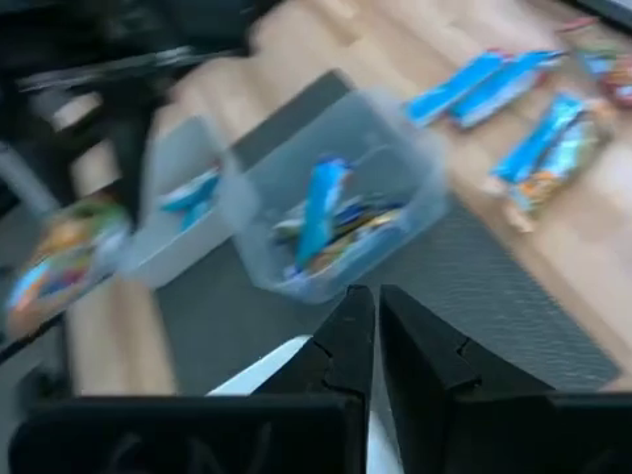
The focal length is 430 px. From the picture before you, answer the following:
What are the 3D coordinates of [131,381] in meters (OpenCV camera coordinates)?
(-0.208, 0.163, 0.497)

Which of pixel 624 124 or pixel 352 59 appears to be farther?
pixel 352 59

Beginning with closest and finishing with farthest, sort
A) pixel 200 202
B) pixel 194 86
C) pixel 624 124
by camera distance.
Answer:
pixel 624 124, pixel 200 202, pixel 194 86

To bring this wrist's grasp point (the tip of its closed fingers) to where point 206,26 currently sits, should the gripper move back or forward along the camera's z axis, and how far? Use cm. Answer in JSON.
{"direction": "forward", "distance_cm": 9.0}

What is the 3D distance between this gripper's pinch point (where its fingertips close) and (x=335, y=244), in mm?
300

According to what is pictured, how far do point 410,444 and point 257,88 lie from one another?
0.623m

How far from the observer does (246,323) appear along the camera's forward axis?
46.2cm

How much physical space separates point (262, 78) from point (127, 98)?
1.537 feet

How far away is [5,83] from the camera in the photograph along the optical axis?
20.1cm

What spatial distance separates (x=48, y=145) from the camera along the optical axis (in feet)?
0.710

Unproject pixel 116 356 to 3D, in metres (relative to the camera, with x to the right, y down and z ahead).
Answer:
(-0.237, 0.142, 0.525)

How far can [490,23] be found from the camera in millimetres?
499

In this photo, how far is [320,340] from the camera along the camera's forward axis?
75 millimetres

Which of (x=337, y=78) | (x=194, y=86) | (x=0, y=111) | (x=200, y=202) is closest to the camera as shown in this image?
(x=0, y=111)

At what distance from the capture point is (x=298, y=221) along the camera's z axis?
1.484ft

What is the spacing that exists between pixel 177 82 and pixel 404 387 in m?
0.768

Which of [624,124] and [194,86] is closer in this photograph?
[624,124]

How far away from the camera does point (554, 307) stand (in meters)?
0.337

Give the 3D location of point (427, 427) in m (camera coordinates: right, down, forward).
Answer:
(0.018, 0.031, 0.070)

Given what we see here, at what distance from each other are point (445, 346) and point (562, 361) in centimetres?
30.7

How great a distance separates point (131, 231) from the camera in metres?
0.221

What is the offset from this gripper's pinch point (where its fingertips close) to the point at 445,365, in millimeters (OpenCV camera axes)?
(3, 2, -43)

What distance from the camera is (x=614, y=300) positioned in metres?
0.320

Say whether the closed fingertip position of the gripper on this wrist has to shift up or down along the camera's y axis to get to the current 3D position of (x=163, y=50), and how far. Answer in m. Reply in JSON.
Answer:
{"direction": "up", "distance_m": 0.108}

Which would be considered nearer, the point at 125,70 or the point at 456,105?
the point at 125,70

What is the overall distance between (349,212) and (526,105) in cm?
21.5

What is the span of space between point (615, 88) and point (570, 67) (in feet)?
0.208
